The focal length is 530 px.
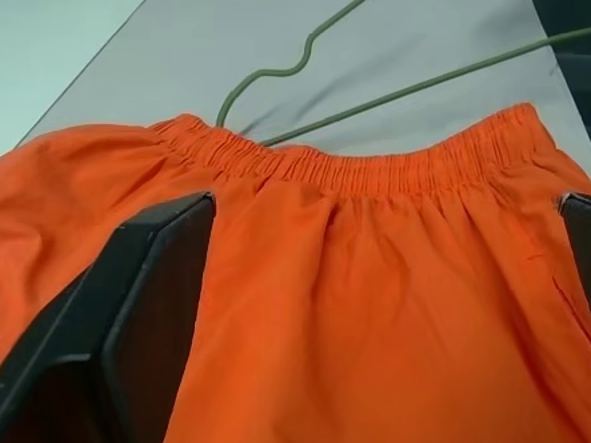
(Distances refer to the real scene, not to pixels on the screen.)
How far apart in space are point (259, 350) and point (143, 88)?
0.28 metres

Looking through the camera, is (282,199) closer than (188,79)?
Yes

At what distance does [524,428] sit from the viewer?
0.16m

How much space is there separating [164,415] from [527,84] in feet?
1.00

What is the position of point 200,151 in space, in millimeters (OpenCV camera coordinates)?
(-54, -40, 302)

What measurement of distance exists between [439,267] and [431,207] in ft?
0.12

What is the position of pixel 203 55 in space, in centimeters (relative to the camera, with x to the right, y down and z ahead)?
(-7.6, -13.7, 43.1)

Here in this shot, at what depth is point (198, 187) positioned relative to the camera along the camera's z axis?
280mm

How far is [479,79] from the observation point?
329 mm

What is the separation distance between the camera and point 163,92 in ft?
1.31

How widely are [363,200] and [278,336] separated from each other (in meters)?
0.09

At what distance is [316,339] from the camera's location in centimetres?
20.7

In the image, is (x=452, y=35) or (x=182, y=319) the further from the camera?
(x=452, y=35)

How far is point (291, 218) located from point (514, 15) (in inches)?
10.43

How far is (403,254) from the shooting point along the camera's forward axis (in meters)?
0.22

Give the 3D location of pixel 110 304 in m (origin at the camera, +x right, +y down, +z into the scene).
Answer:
(-0.023, 0.010, 0.068)

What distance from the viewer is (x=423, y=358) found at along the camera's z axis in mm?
189

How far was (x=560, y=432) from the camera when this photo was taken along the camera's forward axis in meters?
0.16

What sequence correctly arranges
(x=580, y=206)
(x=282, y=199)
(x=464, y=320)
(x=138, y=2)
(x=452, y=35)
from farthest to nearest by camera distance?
1. (x=138, y=2)
2. (x=452, y=35)
3. (x=282, y=199)
4. (x=464, y=320)
5. (x=580, y=206)

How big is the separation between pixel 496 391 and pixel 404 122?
0.18 m

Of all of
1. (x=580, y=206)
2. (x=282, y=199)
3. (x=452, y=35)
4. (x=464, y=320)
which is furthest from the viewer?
(x=452, y=35)

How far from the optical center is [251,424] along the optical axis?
7.27 inches

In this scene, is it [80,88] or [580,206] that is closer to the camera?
[580,206]
